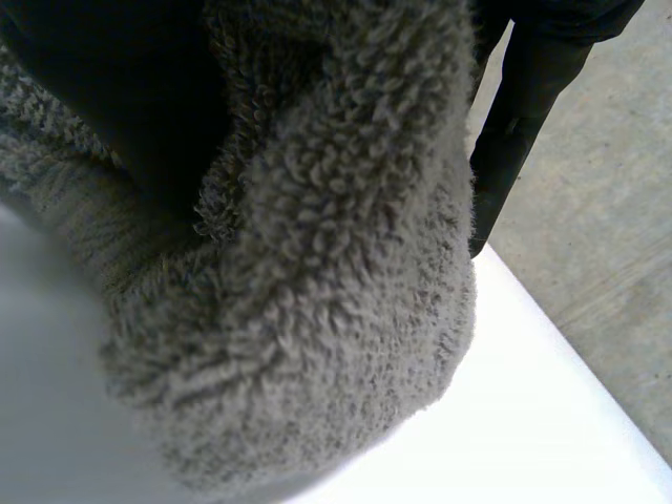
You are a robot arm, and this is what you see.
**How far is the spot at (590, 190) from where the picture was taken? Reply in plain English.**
It's 581 millimeters away.

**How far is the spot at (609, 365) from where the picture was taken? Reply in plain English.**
It's 530 millimeters away.

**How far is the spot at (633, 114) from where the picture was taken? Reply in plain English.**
It's 564 millimeters away.

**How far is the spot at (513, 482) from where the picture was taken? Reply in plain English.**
It's 185 millimeters away.

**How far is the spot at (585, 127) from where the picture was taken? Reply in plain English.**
It's 600 millimeters away.

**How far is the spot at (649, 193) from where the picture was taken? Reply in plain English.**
It's 536 millimeters away.

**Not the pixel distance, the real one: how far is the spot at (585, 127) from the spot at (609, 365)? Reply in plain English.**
Looks like 337 millimeters.

